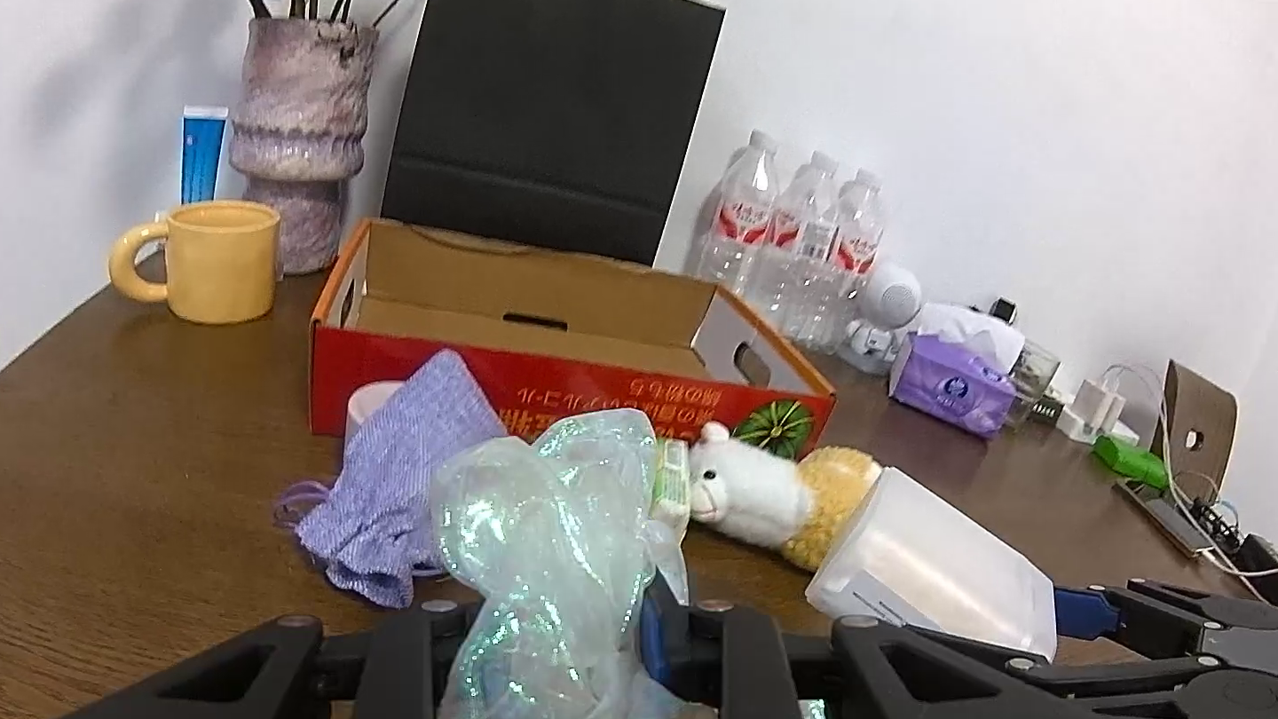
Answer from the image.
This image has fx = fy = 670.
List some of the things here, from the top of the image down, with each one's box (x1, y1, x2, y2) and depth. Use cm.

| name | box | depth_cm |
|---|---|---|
| ceramic vase | [229, 19, 377, 274] | 49.7 |
| blue tube | [181, 107, 229, 204] | 51.2 |
| plastic water bottle | [691, 130, 778, 296] | 66.4 |
| plastic water bottle | [747, 151, 838, 329] | 68.6 |
| plastic water bottle | [783, 170, 887, 353] | 74.7 |
| plastic water bottle | [779, 197, 843, 345] | 72.0 |
| yellow mug | [108, 201, 280, 325] | 43.5 |
| red cardboard box | [311, 220, 835, 458] | 58.1 |
| purple tissue box | [889, 334, 1016, 439] | 64.5 |
| purple cloth | [296, 351, 507, 609] | 26.7 |
| plush toy | [690, 423, 881, 571] | 35.4 |

